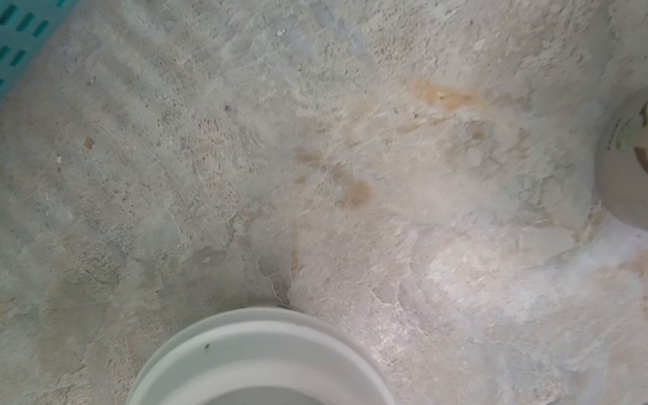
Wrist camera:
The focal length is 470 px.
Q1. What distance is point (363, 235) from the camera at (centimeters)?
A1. Estimated at 16.8 cm.

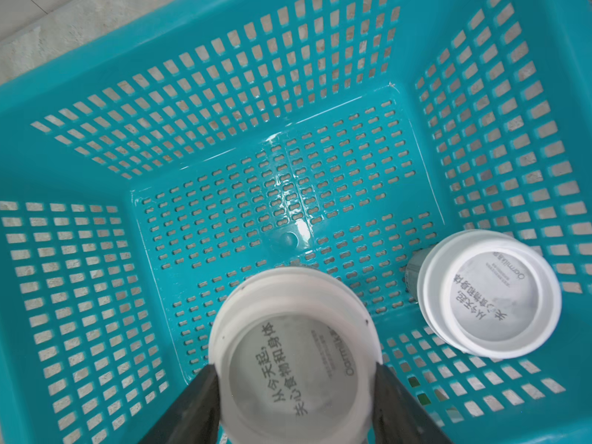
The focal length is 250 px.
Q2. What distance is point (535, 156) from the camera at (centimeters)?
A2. Estimated at 14.1 cm.

